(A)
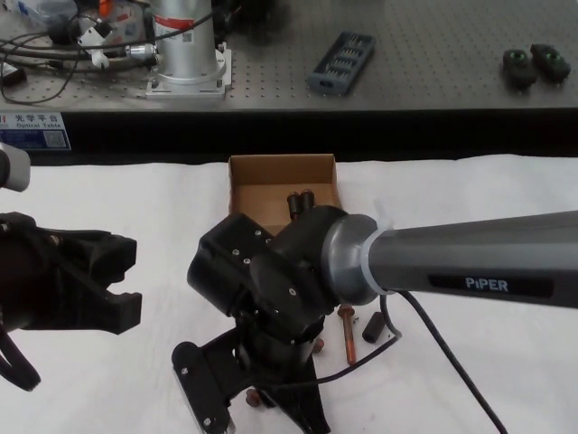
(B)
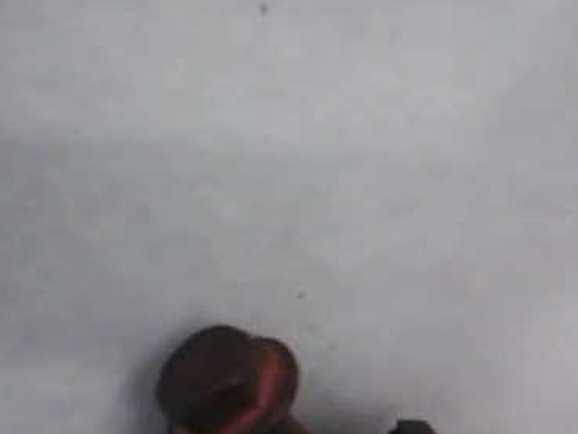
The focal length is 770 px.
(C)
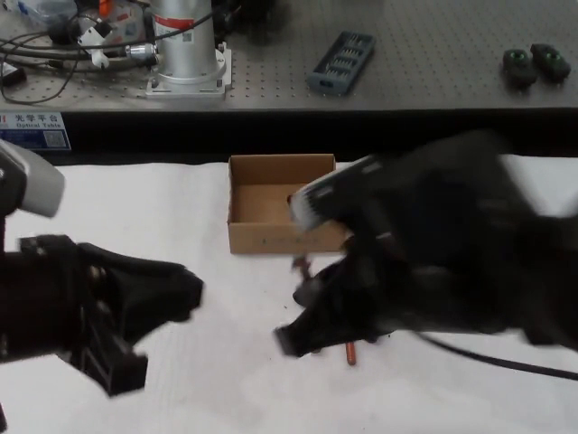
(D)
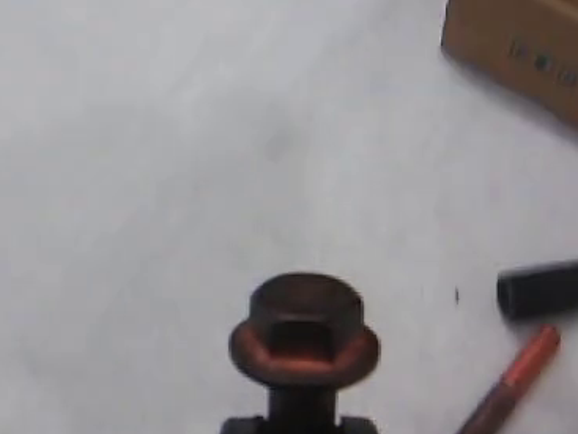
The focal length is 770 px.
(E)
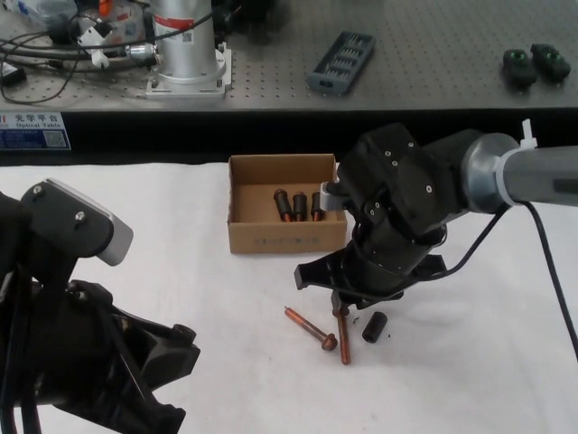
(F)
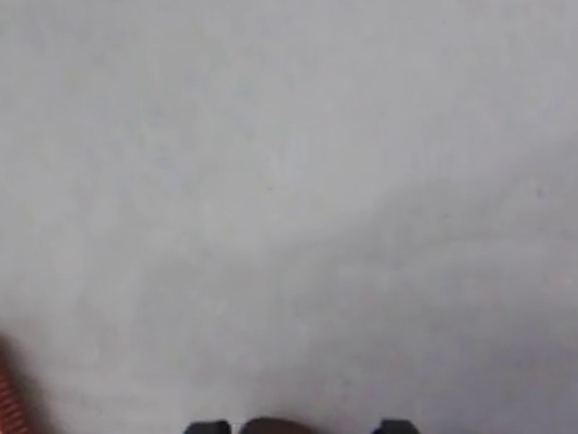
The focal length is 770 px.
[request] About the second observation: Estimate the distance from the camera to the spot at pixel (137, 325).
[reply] It's about 10.8 centimetres away.
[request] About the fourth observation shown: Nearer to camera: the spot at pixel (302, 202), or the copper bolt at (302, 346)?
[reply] The copper bolt at (302, 346), it seems.
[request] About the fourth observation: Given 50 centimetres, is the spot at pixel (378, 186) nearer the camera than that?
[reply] yes
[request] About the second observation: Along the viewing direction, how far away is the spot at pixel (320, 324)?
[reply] Close to 11.6 centimetres.
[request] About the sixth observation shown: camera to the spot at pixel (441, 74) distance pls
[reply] Looks like 13.2 centimetres.
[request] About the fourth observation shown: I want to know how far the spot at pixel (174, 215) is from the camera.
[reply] 28.2 centimetres, roughly.
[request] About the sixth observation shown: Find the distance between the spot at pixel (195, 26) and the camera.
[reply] That's 13.8 centimetres.
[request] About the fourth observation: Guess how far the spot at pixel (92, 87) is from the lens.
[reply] 30.1 centimetres, roughly.
